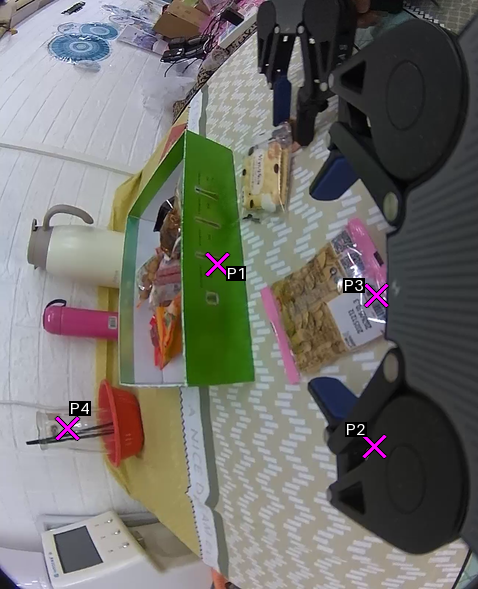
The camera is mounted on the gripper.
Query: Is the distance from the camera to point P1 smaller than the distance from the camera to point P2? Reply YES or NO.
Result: NO.
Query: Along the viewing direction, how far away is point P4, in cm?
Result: 38.6
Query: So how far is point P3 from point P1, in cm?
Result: 14.5
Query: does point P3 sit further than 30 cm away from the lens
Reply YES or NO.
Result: NO.
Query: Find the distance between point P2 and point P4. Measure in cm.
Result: 54.4
